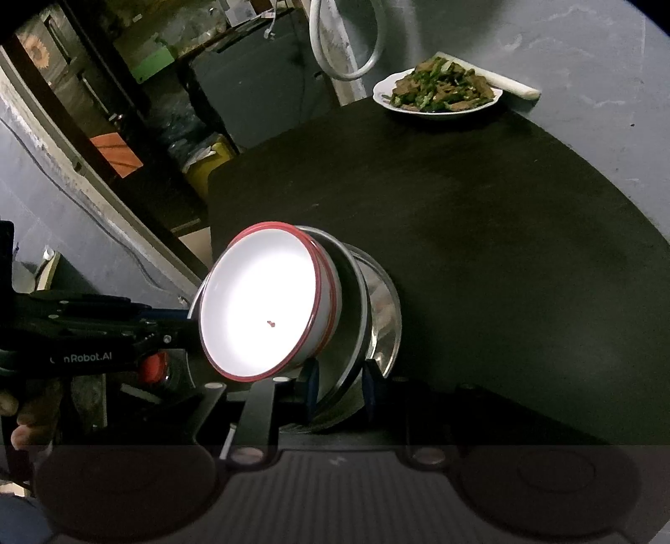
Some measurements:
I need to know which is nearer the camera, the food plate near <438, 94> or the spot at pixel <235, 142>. Should be the food plate near <438, 94>.
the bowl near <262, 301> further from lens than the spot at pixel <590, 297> no
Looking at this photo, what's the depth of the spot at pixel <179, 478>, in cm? The spot at pixel <179, 478> sits about 4.3 cm away.
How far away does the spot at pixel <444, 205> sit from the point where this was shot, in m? It's about 0.299 m away.
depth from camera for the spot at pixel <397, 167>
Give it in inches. The spot at pixel <397, 167> sits about 13.7 in away.
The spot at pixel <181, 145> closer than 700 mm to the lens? no
